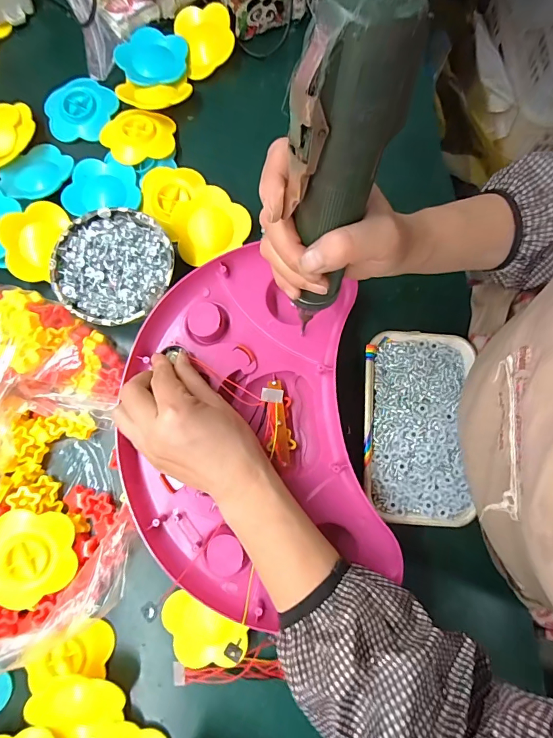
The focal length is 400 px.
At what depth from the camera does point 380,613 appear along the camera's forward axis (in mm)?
269

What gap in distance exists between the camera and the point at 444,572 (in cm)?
38.3

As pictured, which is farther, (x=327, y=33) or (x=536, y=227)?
(x=536, y=227)

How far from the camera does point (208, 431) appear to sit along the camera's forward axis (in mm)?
299

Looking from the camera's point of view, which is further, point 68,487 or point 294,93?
point 68,487

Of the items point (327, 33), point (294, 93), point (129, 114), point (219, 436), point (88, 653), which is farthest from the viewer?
point (129, 114)

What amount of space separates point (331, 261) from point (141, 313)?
211mm

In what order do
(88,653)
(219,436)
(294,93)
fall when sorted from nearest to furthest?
1. (294,93)
2. (219,436)
3. (88,653)

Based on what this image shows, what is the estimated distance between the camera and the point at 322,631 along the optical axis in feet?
0.865

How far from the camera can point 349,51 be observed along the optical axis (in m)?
0.150

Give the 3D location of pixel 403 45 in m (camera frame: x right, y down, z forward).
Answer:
(0.048, -0.121, 0.150)

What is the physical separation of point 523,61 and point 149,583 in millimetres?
1307

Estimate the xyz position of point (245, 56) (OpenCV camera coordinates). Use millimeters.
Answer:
(-36, -363, 464)

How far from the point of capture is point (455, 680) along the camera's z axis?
0.252 metres

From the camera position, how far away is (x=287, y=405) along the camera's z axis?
379mm

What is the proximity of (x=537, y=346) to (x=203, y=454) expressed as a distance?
23.3cm

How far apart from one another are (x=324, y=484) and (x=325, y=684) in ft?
0.478

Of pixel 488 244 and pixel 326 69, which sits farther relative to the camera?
pixel 488 244

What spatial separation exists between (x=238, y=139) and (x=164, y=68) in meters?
0.116

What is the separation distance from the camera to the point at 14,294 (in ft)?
1.267

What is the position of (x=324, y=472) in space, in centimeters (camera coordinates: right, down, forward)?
(4.3, 9.3, 35.9)

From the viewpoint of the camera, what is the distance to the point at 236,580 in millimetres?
347
